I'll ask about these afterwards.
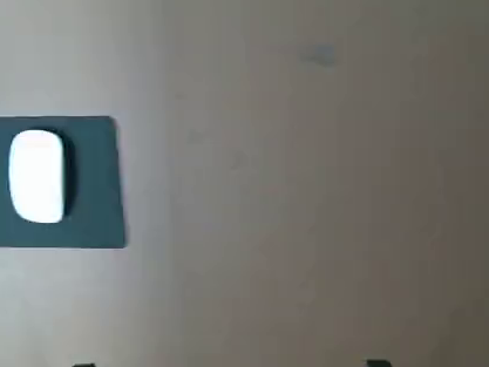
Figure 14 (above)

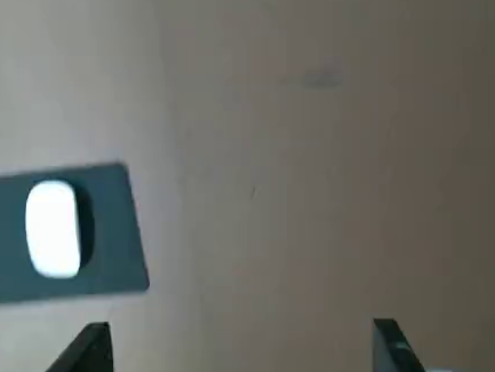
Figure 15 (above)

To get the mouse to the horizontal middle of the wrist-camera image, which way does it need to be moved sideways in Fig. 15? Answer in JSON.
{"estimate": "right"}
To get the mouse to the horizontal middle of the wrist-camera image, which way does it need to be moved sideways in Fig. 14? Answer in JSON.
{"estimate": "right"}
